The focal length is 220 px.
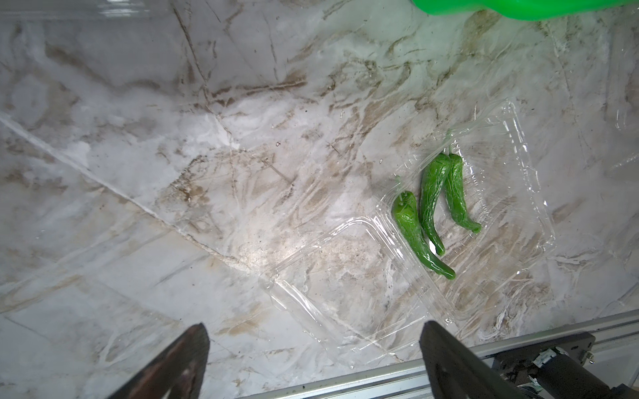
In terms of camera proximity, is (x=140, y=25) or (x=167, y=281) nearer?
(x=140, y=25)

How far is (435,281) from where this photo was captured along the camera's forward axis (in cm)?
28.5

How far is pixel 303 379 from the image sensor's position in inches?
11.12

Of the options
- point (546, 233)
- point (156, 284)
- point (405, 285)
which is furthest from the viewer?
point (546, 233)

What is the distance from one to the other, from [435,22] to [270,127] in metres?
0.172

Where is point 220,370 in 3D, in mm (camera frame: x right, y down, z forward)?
(-108, 173, 253)

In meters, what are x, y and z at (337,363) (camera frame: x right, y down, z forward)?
(0.028, 0.189, 0.288)

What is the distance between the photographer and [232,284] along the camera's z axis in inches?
8.97

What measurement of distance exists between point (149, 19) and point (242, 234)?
16.8 cm

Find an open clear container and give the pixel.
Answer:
(512, 192)

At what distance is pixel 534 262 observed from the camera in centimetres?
31.5

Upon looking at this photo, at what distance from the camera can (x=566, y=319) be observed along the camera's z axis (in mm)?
370

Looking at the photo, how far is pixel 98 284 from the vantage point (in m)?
0.201

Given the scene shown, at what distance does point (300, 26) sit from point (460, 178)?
20.1 centimetres

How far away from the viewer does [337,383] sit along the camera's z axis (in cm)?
29.7

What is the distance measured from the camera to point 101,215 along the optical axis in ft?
0.614

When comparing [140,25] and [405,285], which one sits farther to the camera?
[405,285]

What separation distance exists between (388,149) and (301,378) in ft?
0.912
